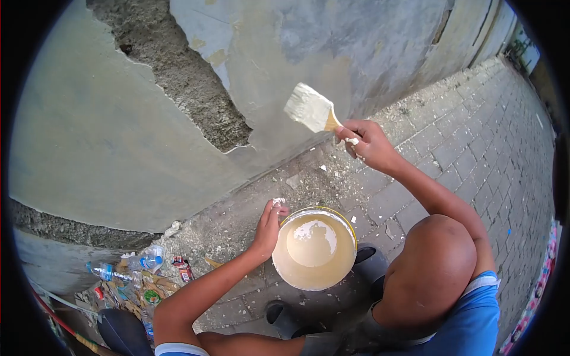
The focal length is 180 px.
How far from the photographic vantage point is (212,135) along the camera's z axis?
0.34m

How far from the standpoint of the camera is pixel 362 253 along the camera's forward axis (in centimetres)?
52.1

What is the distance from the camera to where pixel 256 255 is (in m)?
0.35

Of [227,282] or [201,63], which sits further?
[227,282]

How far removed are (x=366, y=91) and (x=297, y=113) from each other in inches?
12.01

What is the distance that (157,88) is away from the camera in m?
0.18

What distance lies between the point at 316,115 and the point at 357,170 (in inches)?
14.65

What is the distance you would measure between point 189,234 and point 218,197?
0.21m

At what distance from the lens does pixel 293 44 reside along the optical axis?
24.3cm

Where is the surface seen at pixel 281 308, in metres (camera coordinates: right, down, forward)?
(-0.022, 0.429, 0.493)

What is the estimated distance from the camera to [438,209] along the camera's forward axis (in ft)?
0.79

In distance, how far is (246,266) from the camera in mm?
335

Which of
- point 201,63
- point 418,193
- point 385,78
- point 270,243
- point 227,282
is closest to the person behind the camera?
point 201,63

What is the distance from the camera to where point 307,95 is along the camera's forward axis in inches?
11.95

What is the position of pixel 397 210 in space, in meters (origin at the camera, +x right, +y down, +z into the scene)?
(0.390, 0.114, 0.567)

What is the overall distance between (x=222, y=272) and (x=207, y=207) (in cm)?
38.1

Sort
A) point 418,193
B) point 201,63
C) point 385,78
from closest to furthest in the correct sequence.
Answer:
1. point 201,63
2. point 418,193
3. point 385,78

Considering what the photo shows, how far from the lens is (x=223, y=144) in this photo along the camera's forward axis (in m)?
0.39

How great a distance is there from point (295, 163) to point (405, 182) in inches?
16.62

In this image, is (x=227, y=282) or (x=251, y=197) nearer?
(x=227, y=282)

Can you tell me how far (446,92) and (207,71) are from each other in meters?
1.10

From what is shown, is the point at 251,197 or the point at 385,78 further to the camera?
the point at 251,197

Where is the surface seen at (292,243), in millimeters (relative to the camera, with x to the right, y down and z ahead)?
(13, 210, 565)
